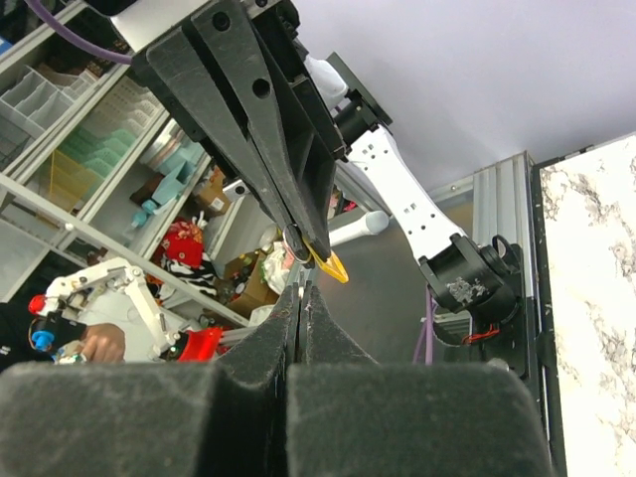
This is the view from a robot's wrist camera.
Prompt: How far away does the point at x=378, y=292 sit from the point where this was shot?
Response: Roughly 732 mm from the viewpoint.

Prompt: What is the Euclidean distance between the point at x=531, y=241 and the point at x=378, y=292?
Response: It's about 278 mm.

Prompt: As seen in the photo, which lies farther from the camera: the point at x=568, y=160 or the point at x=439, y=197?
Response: The point at x=439, y=197 is more distant.

